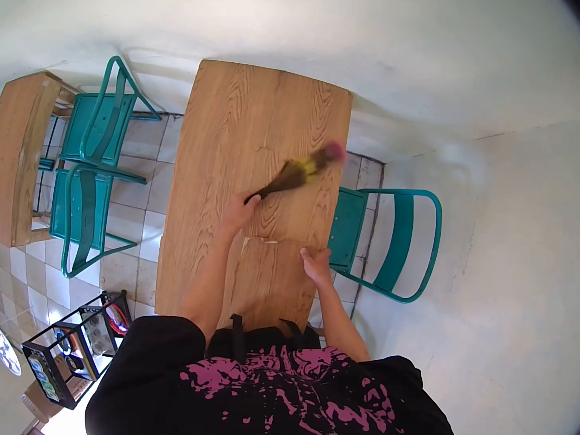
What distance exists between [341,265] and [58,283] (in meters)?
1.930

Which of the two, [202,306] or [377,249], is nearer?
[202,306]

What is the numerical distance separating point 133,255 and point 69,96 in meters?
1.017

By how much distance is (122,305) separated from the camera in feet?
3.932

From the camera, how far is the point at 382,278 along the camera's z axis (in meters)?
0.813

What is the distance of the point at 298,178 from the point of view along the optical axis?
66.0 cm

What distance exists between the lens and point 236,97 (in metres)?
0.644

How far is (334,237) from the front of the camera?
0.996 m

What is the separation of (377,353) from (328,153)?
99.3 centimetres

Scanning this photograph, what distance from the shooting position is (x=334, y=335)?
0.449 m

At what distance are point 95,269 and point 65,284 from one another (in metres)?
0.378

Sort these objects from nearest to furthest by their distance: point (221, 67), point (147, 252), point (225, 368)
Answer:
point (225, 368) → point (221, 67) → point (147, 252)

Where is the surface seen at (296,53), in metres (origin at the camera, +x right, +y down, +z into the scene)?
(0.031, -0.444, 0.559)

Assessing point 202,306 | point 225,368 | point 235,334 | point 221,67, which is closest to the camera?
point 225,368

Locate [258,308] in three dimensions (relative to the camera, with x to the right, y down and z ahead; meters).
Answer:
(-0.088, 0.268, 0.686)

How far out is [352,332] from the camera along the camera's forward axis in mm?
446

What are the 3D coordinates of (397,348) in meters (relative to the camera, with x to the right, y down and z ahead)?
(0.488, 0.563, 0.896)

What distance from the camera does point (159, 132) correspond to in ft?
4.034

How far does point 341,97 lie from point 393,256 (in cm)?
55.7

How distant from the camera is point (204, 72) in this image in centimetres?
62.4

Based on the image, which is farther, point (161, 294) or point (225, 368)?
point (161, 294)

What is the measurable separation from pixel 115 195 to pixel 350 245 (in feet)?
4.441

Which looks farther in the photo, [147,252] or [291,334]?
[147,252]
